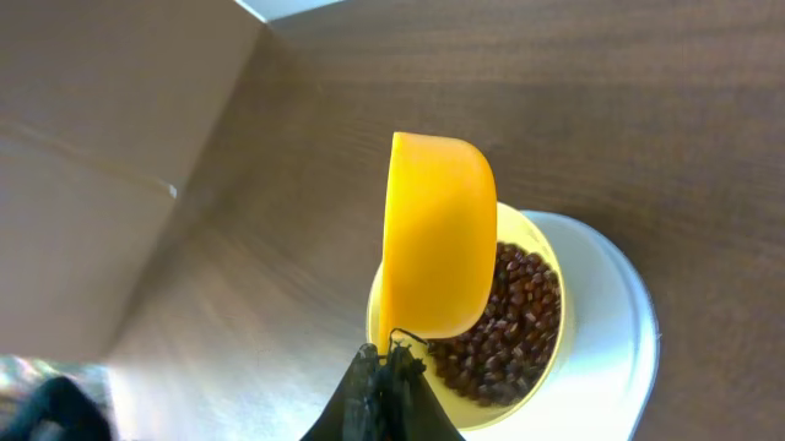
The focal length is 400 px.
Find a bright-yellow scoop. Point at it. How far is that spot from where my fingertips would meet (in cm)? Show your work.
Where the fingertips would meet: at (388, 366), depth ≈ 9.5 cm
Bright-yellow scoop: at (439, 212), depth ≈ 10.7 cm
Forward = object depth - fingertip depth = 10.7 - 9.5 = 1.2 cm
Right of the fingertips ≈ 1.4 cm
Down from the fingertips ≈ -3.7 cm
Straight-line distance = √(forward² + right² + down²) = √(1.2² + 1.4² + (-3.7)²) = 4.1 cm
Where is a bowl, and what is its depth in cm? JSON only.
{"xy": [508, 221], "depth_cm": 21.4}
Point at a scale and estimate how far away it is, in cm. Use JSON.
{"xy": [586, 403], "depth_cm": 19.4}
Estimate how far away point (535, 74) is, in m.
0.331
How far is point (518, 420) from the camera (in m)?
0.210
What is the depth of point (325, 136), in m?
0.526
